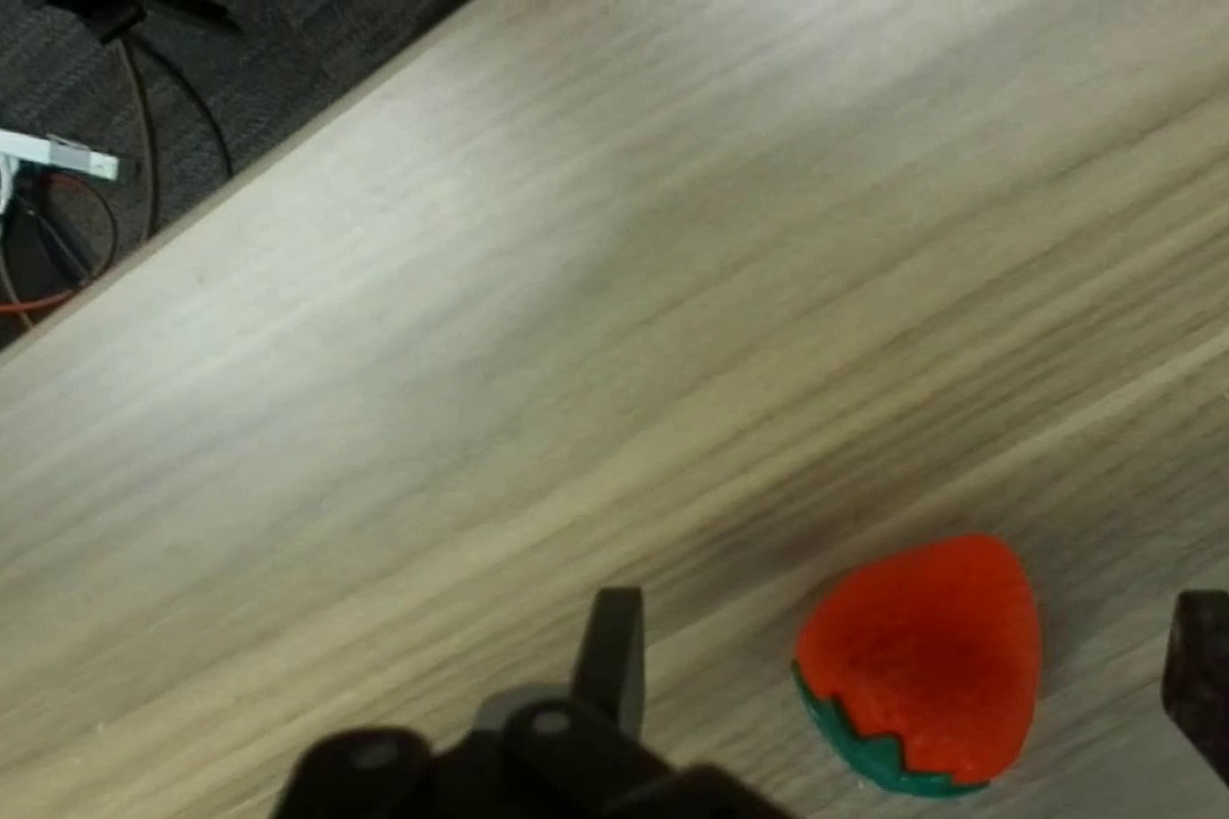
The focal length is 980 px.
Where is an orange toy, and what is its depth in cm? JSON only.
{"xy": [933, 658], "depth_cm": 17.0}
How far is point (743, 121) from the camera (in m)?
0.18
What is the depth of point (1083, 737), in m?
0.22
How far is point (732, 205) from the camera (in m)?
0.19
